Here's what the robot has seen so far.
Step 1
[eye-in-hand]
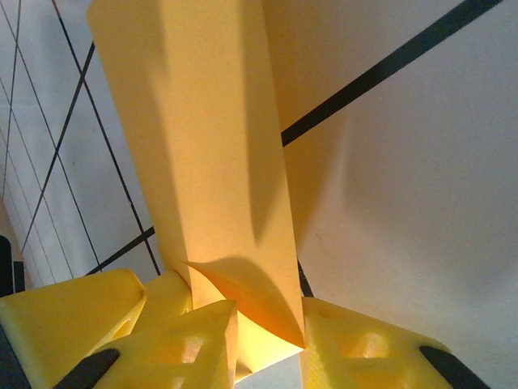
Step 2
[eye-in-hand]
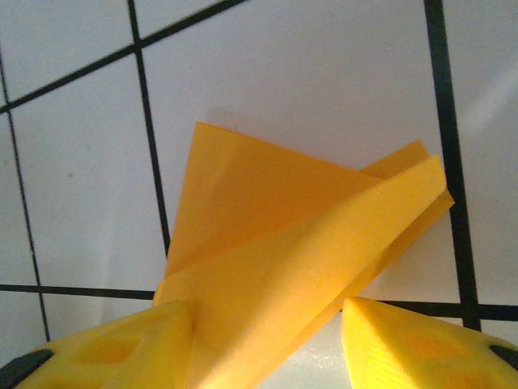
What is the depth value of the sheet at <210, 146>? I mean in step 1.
106 millimetres
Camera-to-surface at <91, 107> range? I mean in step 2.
140 millimetres
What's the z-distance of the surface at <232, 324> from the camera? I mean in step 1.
82 millimetres
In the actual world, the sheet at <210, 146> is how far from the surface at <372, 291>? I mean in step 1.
66 millimetres
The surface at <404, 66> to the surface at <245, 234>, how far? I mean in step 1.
67 millimetres
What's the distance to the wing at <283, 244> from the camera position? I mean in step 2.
92 millimetres
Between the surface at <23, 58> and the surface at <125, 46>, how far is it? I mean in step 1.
195 millimetres
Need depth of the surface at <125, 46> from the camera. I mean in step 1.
132 millimetres
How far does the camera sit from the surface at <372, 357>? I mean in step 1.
71 millimetres
